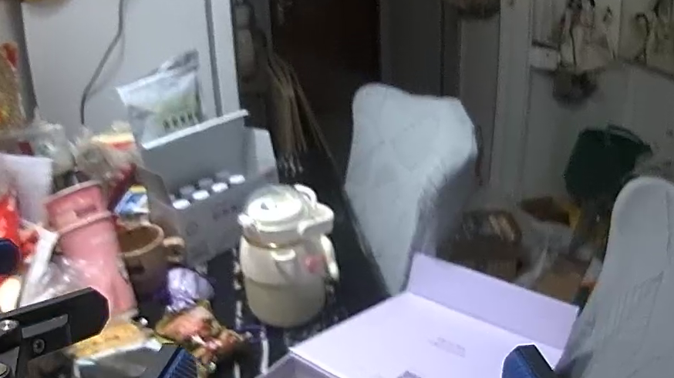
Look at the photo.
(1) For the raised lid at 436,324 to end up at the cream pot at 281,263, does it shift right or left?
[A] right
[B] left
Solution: B
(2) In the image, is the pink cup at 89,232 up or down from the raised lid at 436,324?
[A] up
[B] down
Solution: A
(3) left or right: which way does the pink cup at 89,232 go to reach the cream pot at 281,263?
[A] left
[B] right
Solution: B
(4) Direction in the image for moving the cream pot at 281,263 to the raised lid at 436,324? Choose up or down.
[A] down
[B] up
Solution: A
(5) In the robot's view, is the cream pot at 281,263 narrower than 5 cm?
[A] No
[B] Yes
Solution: A
